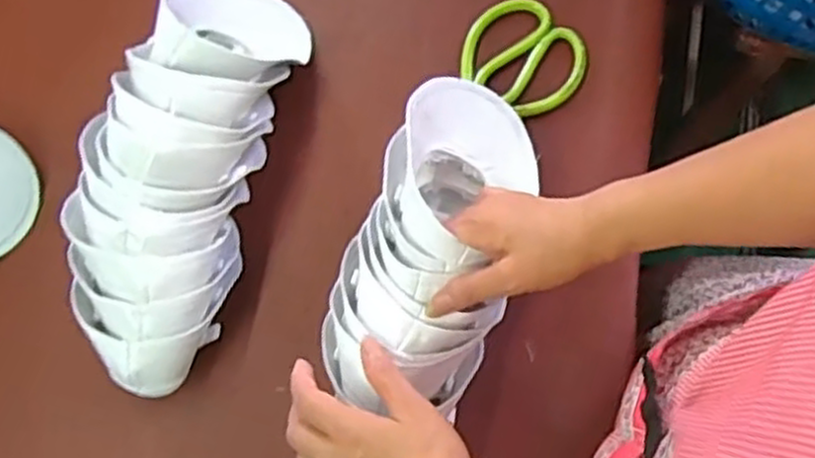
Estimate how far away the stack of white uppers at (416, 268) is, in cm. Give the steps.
Edge pixels: (497, 94), (368, 412)
Real size ≈ 25.7 cm
Apparent size = √((497 - 368)² + (412 - 94)²) = 343 px
Focal length ≈ 790 px
Depth = focal length × real size / apparent size = 790 × 25.7 / 343 = 59.2 cm
